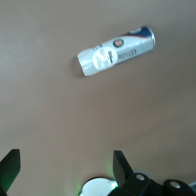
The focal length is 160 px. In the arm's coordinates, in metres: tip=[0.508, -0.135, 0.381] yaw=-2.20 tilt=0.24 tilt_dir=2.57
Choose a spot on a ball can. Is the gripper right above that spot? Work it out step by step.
Ball can: pixel (116, 50)
Going straight down, the gripper lands at: (71, 81)
Offset right in the image ≈ 0.126 m
Offset up in the image ≈ 0.099 m
Image right, in the arm's axes = (cos(yaw), sin(yaw)) = (cos(-2.20), sin(-2.20)) = (-0.589, -0.808)
Image up, in the arm's axes = (-sin(yaw), cos(yaw)) = (0.808, -0.589)
Move = offset right · image right + offset up · image up = 0.126 · (-0.589, -0.808) + 0.099 · (0.808, -0.589) = (0.006, -0.160) m
New position = tip + move = (0.508, -0.135) + (0.006, -0.160) = (0.514, -0.295) m
Distance to move = √(0.006² + (-0.160)²) = 0.160 m
Lined up (within 0.02 m)? 0.160 ≥ 0.02, so no
